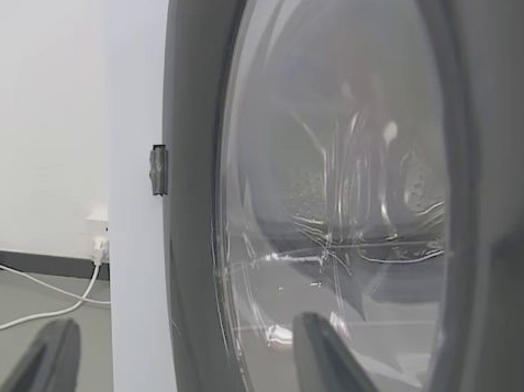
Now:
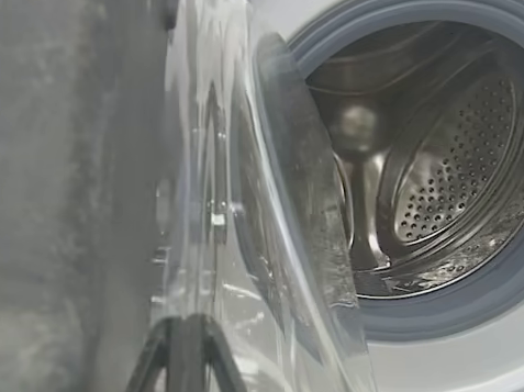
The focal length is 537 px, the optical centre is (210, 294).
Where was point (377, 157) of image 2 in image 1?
[384, 124]
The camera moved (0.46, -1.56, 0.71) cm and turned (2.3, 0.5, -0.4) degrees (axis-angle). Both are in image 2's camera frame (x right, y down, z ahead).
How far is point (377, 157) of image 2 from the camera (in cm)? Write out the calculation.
In image 1: (384, 124)
Lens distortion: small
With the camera's turn undone = (384, 124) rotated by (-2.3, -0.5, 0.4) degrees = (378, 149)
Disparity in y = 149 - 157 = -8 px, too small to triangulate
Depth ≈ 85.6 cm
